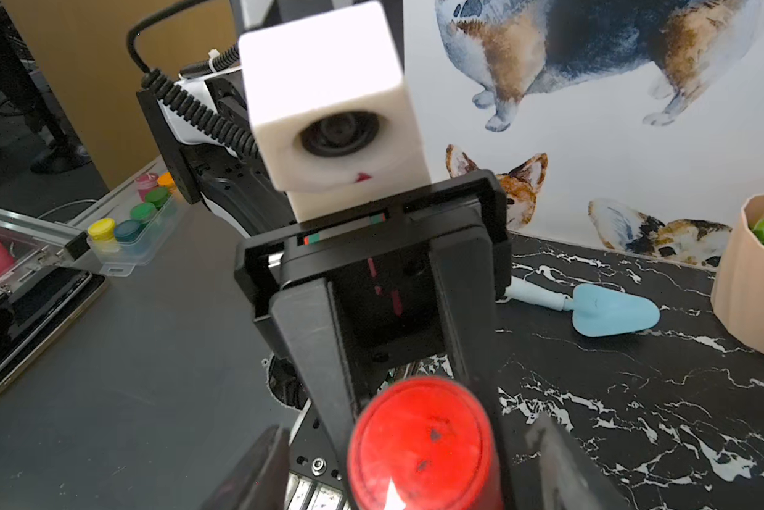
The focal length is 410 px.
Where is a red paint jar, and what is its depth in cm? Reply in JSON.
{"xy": [422, 460], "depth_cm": 8.5}
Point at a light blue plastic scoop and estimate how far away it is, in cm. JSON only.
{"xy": [607, 310], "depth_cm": 46.9}
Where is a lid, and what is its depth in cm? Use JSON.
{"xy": [101, 228], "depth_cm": 55.4}
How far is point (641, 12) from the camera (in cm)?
43.7
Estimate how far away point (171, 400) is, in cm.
42.8
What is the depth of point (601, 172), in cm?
55.4
